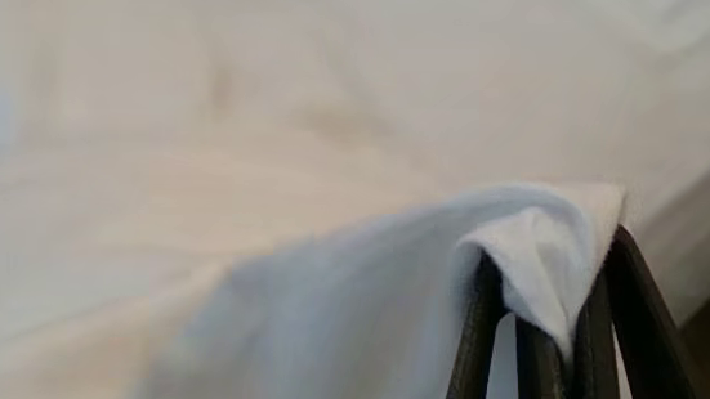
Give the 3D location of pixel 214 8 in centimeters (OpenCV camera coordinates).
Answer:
(-9.6, -13.4, 62.7)

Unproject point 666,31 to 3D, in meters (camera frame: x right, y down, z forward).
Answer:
(0.228, -0.124, 0.596)

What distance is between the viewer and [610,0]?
1.998 ft

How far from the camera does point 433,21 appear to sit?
23.96 inches

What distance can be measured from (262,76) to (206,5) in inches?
3.51

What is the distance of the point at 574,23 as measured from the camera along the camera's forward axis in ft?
1.965

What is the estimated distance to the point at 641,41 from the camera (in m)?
0.590

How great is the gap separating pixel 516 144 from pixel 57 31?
0.272m

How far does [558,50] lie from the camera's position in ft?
1.922

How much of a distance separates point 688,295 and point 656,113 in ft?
0.505

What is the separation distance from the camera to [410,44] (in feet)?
1.953

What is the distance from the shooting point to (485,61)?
584mm

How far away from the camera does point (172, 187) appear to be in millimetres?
397

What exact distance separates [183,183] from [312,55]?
21.6cm

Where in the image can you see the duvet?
[105, 318]
